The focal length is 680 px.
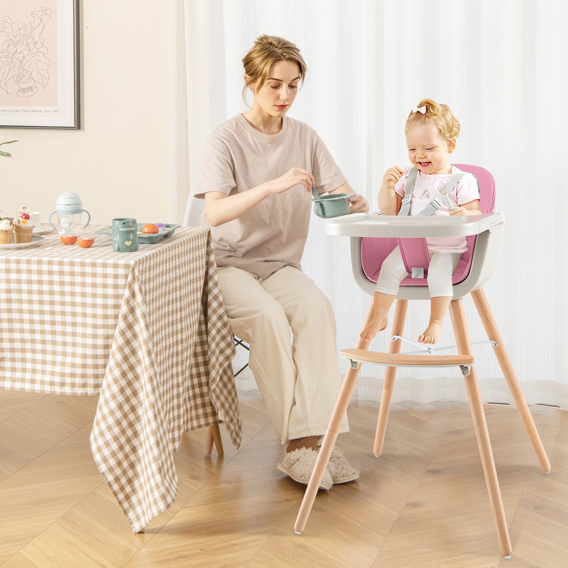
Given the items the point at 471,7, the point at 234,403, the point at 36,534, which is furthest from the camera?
the point at 471,7

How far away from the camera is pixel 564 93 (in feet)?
8.25

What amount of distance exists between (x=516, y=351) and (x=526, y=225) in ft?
1.67

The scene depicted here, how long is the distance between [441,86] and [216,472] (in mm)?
1647

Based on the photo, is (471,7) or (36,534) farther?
(471,7)

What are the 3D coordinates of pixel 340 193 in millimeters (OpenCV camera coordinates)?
(168, -271, 2023)

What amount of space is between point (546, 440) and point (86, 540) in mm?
1546

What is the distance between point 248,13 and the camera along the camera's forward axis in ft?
8.93

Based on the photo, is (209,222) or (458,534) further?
(209,222)

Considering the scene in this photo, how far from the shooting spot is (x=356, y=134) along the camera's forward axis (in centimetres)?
271

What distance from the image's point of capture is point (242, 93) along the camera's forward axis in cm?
225

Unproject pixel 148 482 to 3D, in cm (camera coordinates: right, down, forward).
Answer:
(-34, 49, 168)

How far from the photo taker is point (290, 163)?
2263mm

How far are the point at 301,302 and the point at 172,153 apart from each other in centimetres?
117

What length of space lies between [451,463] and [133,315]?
3.76 ft

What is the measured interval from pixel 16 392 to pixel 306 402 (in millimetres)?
1456

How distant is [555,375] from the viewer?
2.70 metres

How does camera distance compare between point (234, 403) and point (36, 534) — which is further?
point (234, 403)

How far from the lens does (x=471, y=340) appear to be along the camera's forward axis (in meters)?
2.76

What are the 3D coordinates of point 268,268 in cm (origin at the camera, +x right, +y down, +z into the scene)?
(-5, -5, 224)

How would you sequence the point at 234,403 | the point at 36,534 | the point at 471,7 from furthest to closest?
the point at 471,7 → the point at 234,403 → the point at 36,534

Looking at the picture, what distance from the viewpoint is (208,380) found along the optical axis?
2.10 meters

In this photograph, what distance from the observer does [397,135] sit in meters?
2.66
